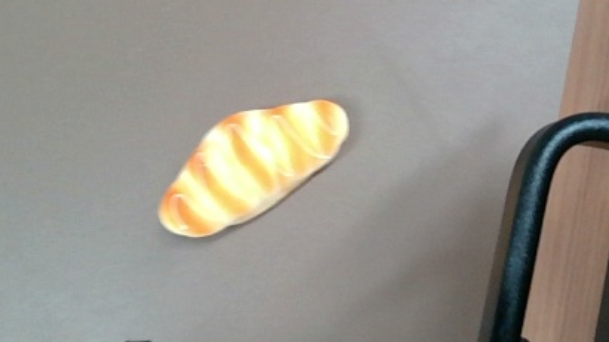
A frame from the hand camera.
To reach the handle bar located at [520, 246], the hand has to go right.
